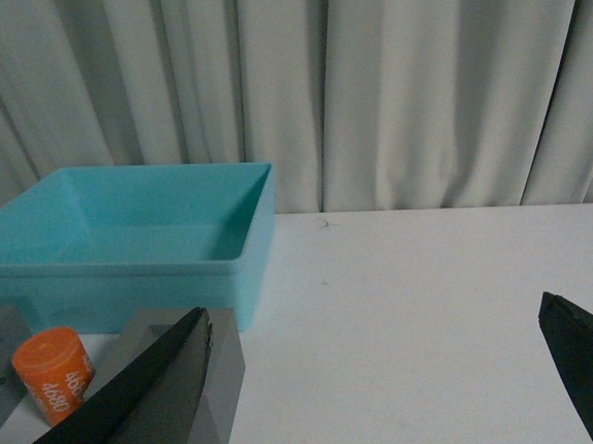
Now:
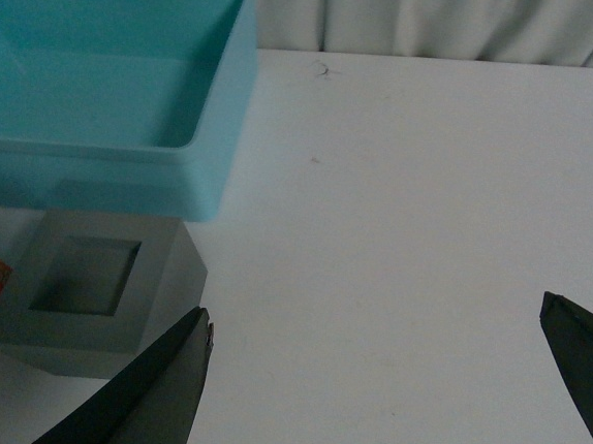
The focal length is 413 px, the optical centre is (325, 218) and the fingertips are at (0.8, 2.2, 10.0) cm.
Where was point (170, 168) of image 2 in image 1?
[222, 278]
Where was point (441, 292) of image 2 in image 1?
[439, 367]
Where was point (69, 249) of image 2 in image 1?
[150, 337]
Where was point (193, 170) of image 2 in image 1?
[239, 281]
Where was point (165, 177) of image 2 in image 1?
[217, 286]
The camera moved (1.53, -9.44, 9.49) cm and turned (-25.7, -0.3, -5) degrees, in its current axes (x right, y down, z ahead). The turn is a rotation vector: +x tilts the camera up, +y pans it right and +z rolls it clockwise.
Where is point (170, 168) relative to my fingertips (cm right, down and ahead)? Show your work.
In image 1: (222, 278)
Lens distortion: small
With the camera's turn undone = (222, 278) rotated by (25.7, 0.3, 5) degrees = (223, 79)
Disparity in y = 79 − 168 = -89 px
Pixels from centre = 79 − 218 = -139 px
Depth = (focal length × move down − pixels from centre × move ahead) ÷ disparity = (413 × (-9.44) − (-139) × 9.49) ÷ (-89) = (-3898.72 − (-1319.11)) ÷ (-89) = -2579.61 ÷ (-89) = 29.0 cm
Right of the camera = (x − centre x) × depth ÷ focal length = (170 − 325) × 29.0 ÷ 413 = -10.9 cm
Down from the camera = (y − centre y) × depth ÷ focal length = (168 − 218) × 29.0 ÷ 413 = -3.5 cm
From the fingertips = (right, down, depth) − fingertips = (-10.9, -3.5, 29.0) − (0.8, 2.2, 10.0) = (-11.7, -5.7, 19.0) cm
Between the fingers? no
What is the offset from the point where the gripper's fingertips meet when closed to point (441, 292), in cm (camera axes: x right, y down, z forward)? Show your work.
In image 1: (439, 367)
Lens distortion: small
With the camera's turn undone = (439, 367) rotated by (25.7, 0.3, 5) degrees = (430, 185)
Disparity in y = 185 − 292 = -107 px
Pixels from centre = 185 − 218 = -33 px
Depth = (focal length × move down − pixels from centre × move ahead) ÷ disparity = (413 × (-9.44) − (-33) × 9.49) ÷ (-107) = (-3898.72 − (-313.17)) ÷ (-107) = -3585.55 ÷ (-107) = 33.5 cm
Right of the camera = (x − centre x) × depth ÷ focal length = (441 − 325) × 33.5 ÷ 413 = 9.4 cm
Down from the camera = (y − centre y) × depth ÷ focal length = (292 − 218) × 33.5 ÷ 413 = 6.0 cm
From the fingertips = (right, down, depth) − fingertips = (9.4, 6.0, 33.5) − (0.8, 2.2, 10.0) = (8.6, 3.8, 23.5) cm
Between the fingers? no
